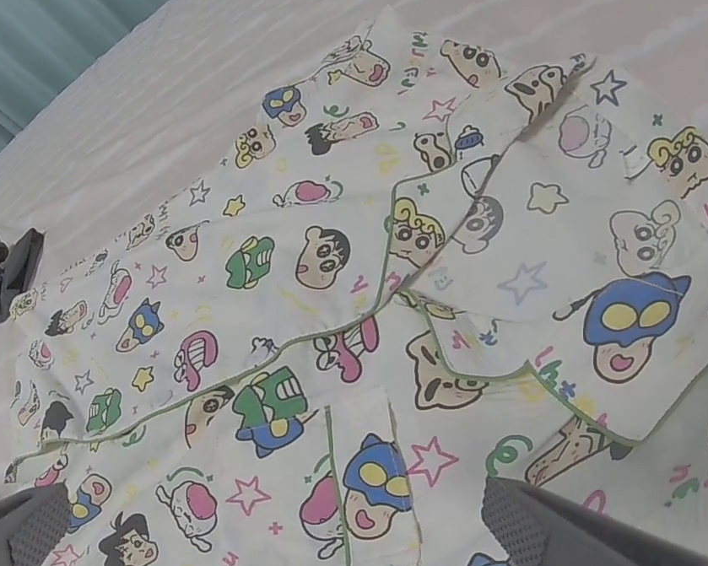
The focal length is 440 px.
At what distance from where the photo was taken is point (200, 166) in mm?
435

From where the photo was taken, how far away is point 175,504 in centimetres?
24.7

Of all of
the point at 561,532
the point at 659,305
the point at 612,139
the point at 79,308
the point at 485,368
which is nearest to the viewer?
the point at 561,532

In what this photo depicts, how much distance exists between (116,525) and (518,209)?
336 millimetres

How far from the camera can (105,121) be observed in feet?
2.289

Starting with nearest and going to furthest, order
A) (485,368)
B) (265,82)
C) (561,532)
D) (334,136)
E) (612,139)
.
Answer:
(561,532) < (485,368) < (612,139) < (334,136) < (265,82)

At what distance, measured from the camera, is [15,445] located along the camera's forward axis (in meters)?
0.338

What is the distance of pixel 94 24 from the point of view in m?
1.211

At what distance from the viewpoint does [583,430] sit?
181 millimetres

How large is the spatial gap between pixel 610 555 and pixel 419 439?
0.519 feet

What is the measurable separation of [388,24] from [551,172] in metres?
0.183

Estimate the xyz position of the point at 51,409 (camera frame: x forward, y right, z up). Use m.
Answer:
(0.328, -0.272, -0.119)

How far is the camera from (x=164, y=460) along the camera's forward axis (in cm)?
26.6

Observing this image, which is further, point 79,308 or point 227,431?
point 79,308

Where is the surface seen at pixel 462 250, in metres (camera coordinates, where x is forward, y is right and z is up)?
(0.264, 0.066, 0.019)

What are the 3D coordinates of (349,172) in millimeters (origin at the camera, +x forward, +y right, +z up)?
(323, -2, 82)

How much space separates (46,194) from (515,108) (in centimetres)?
76.3

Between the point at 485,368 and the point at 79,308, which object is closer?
the point at 485,368

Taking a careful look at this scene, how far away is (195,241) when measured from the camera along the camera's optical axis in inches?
14.14

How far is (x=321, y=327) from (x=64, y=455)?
10.07 inches

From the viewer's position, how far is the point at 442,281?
0.847 feet

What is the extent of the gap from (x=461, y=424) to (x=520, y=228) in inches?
4.58
